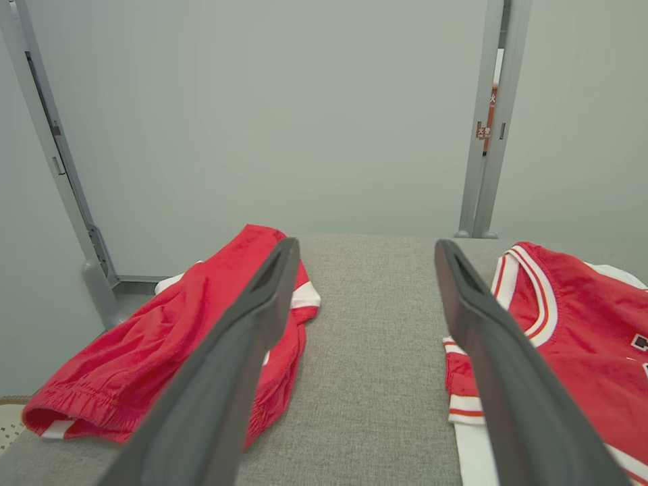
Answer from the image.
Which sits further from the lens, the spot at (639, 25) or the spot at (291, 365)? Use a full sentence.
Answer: Checking the spot at (291, 365) against the spot at (639, 25), the farther from the camera turns out to be the spot at (639, 25).
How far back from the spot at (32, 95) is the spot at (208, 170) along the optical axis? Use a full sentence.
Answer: The depth offset of the spot at (208, 170) relative to the spot at (32, 95) is 226 millimetres.
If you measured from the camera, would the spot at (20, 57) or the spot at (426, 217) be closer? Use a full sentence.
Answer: Checking the spot at (20, 57) against the spot at (426, 217), the one with less depth is the spot at (20, 57).
